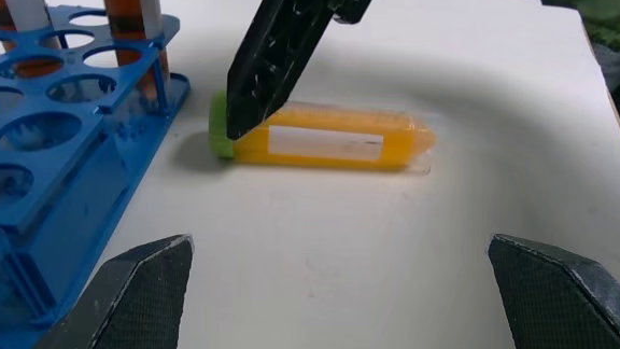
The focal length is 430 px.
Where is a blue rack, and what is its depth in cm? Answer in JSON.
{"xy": [51, 168], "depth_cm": 14.0}
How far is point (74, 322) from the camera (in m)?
0.062
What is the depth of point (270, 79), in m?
0.197
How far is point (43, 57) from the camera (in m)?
0.206
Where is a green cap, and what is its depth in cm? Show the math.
Position in the image: (221, 143)
Edges: (221, 91), (221, 156)
Size in pixels = 156 - 91 = 65 px
Real size ≈ 3.5 cm
Depth = focal length · real size / size in pixels = 430 · 3.5 / 65 = 23.2 cm
